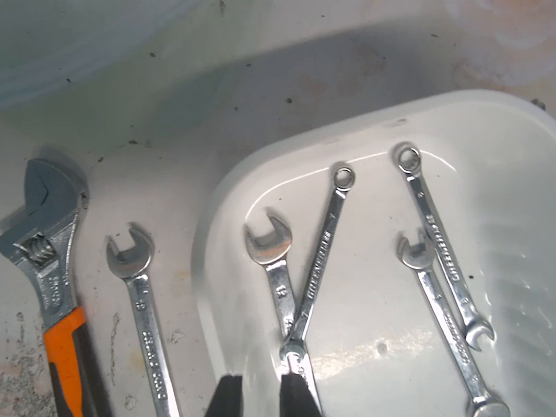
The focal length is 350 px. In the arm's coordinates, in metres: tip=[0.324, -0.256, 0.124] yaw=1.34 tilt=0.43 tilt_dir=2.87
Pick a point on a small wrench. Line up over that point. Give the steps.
Small wrench: pixel (405, 154)
Where the gripper would land: (258, 264)
Error right in the image: about 0.085 m
Error up in the image: about 0.058 m
Image right, in the arm's axes = (cos(yaw), sin(yaw)) = (cos(1.34), sin(1.34)) = (0.229, 0.973)
Image up, in the arm's axes = (-sin(yaw), cos(yaw)) = (-0.973, 0.229)
Move = error right * image right + error up * image up = 0.085 * (0.229, 0.973) + 0.058 * (-0.973, 0.229) = (-0.037, 0.096) m
Goal = tip + move = (0.324, -0.256) + (-0.037, 0.096) = (0.287, -0.160) m
Length of the move = sqrt((-0.037)^2 + 0.096^2) = 0.103 m
Already lined up (within 0.02 m)? 0.103 >= 0.02, so no
